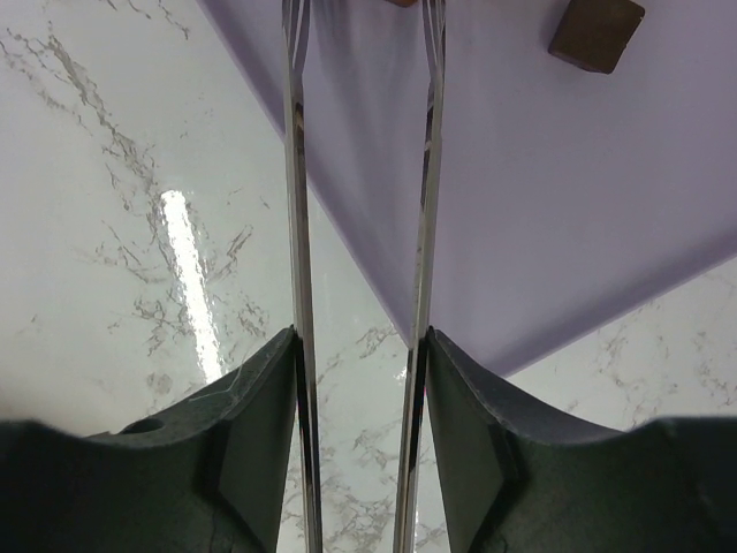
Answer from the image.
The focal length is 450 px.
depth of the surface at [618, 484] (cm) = 4.2
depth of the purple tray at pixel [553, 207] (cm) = 21.5
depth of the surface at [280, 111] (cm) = 19.6
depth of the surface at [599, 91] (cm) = 20.1
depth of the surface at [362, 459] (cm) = 25.7
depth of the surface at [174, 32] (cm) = 18.6
